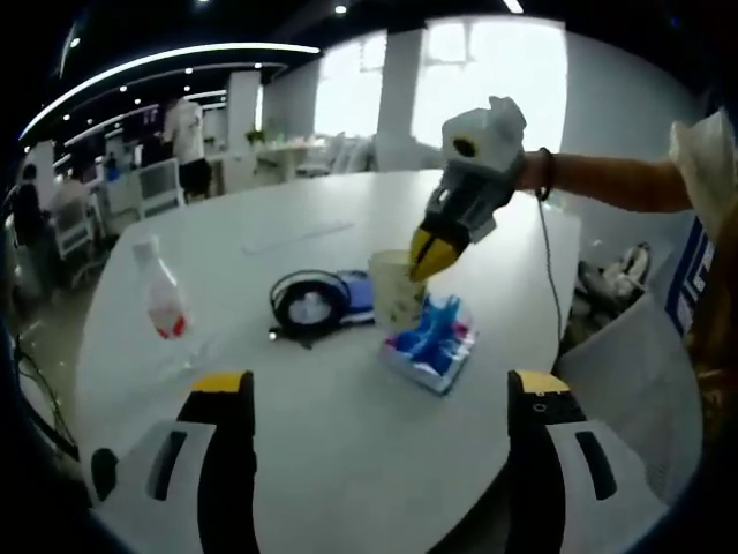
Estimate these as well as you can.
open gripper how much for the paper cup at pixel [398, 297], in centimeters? 5.4 centimeters
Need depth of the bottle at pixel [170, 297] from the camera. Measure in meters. About 0.186 meters from the camera.
